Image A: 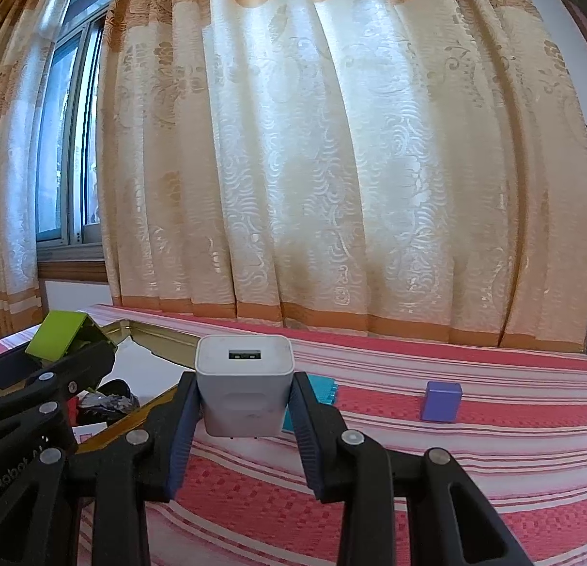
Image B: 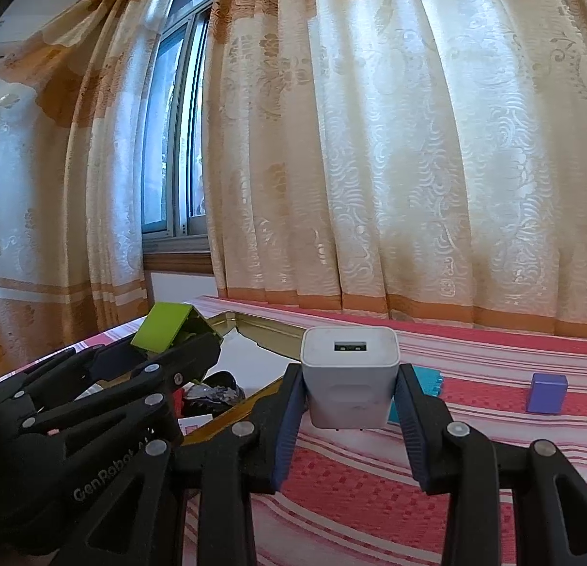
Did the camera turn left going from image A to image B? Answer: yes
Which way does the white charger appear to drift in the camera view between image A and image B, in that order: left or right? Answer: right
